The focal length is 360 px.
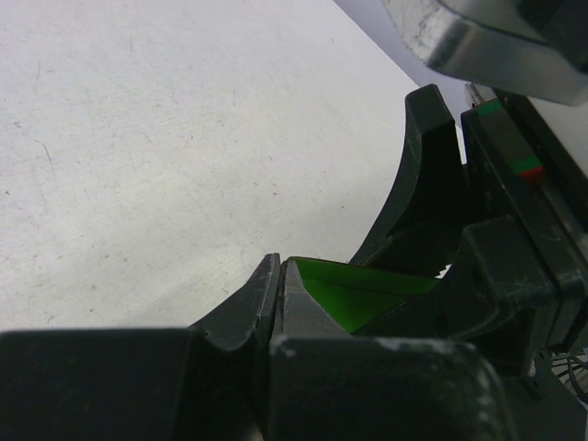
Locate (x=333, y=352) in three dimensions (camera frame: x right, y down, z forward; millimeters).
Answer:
(4, 11, 32)

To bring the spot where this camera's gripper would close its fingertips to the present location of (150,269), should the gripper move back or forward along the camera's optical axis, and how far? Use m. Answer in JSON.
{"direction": "forward", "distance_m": 0.071}

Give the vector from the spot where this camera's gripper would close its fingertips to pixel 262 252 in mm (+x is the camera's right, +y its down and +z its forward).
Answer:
(-17, 3, 118)

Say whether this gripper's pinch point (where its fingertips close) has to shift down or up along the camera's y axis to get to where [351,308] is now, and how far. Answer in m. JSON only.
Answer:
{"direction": "down", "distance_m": 0.020}

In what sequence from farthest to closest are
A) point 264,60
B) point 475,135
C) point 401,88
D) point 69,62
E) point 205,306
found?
1. point 401,88
2. point 264,60
3. point 69,62
4. point 205,306
5. point 475,135

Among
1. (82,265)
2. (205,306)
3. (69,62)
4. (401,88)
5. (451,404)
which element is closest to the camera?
(451,404)

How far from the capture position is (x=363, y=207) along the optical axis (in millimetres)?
354

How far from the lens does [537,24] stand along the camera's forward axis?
0.05 m

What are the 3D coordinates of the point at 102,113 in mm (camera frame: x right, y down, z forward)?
(-140, -82, 265)

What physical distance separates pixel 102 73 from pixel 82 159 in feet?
0.30

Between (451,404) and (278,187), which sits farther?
(278,187)

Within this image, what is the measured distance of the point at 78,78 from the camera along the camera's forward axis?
272 mm

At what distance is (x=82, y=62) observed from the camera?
282mm

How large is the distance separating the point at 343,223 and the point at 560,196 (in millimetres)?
241

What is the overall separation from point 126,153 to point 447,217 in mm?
218

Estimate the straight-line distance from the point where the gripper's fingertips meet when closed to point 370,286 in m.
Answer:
0.04

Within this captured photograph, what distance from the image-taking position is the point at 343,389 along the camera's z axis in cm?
3.0

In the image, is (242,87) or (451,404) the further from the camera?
(242,87)

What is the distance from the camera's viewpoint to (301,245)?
28.9 cm

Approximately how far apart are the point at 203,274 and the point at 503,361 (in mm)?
173

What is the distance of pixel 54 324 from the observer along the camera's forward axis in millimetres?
181

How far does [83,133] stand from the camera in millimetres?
248

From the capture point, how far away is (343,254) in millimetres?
305

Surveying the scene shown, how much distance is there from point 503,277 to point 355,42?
58.8 cm

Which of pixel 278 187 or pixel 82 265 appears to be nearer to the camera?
pixel 82 265

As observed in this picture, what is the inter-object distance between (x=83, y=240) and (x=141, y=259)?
0.113ft

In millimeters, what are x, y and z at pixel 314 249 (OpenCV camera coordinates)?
(18, 20, 293)
